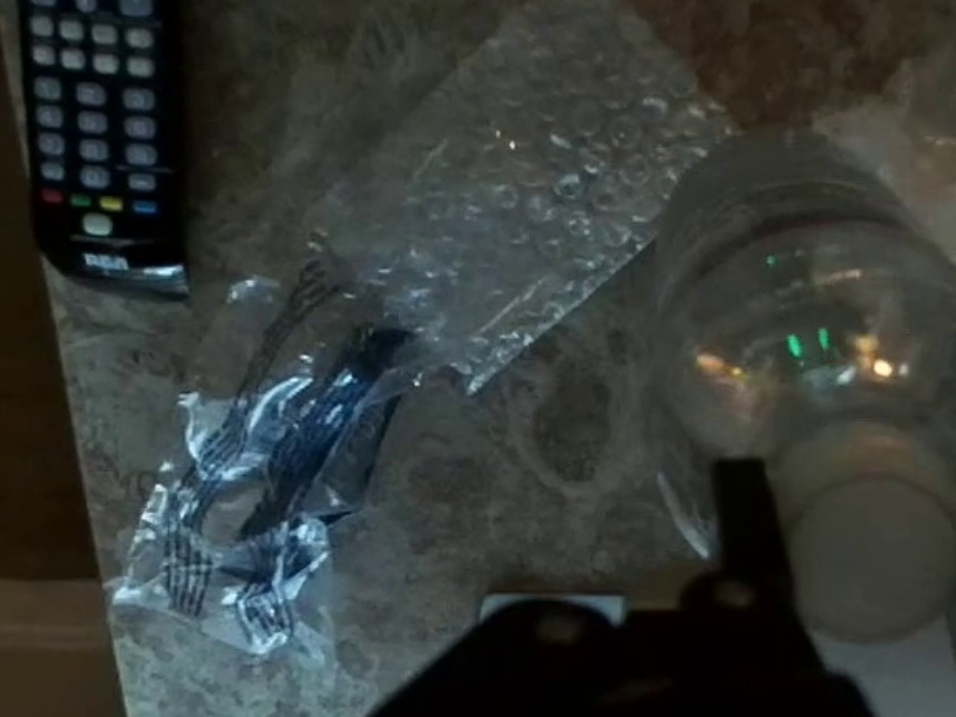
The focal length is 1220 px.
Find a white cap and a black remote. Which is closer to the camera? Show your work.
White cap: at (868, 492), depth: about 16.3 cm
Black remote: at (108, 229), depth: about 39.3 cm
Compare the depths: 16.3 < 39.3
Answer: white cap
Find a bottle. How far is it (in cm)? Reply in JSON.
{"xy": [824, 329], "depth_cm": 20.3}
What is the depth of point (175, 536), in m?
0.427
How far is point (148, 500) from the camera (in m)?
0.458
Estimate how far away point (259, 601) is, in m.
0.425
